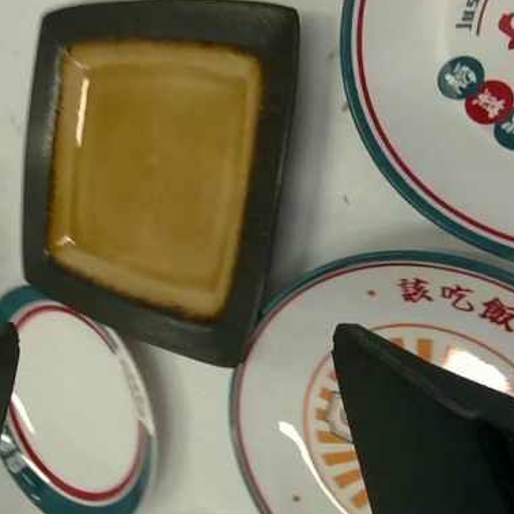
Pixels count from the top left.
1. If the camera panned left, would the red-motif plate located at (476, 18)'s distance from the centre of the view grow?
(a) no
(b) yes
b
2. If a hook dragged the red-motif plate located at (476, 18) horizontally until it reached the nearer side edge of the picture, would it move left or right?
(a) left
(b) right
b
